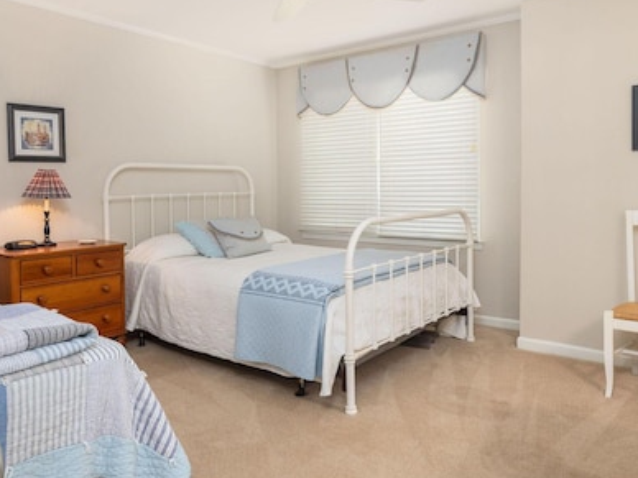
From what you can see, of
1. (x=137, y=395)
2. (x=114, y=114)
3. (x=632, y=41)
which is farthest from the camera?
(x=114, y=114)

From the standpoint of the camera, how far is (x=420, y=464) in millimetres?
2304

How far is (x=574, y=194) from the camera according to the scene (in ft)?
11.3

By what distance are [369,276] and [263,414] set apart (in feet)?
3.01

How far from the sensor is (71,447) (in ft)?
5.77

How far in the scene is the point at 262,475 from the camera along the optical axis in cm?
221

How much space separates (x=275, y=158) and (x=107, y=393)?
12.4 ft

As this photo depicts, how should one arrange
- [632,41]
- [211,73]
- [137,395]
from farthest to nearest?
1. [211,73]
2. [632,41]
3. [137,395]

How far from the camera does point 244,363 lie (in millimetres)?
3137

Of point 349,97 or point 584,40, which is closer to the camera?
point 584,40

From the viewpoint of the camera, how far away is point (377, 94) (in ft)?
14.9

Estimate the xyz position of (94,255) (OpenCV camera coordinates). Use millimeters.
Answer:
(-1428, 100, 3357)

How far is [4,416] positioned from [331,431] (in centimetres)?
145

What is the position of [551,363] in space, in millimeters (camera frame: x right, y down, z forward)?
(1443, 768, 3469)

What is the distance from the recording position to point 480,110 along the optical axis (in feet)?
13.6

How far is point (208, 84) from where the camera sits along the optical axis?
462cm

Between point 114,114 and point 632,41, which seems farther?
point 114,114

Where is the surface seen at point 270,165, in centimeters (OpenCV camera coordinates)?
(-49, -75, 534)

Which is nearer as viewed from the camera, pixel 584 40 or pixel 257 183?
pixel 584 40

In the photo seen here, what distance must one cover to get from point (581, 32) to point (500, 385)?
7.21ft

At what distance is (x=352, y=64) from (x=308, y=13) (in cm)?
100

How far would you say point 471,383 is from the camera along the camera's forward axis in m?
3.16

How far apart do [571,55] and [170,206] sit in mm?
3130
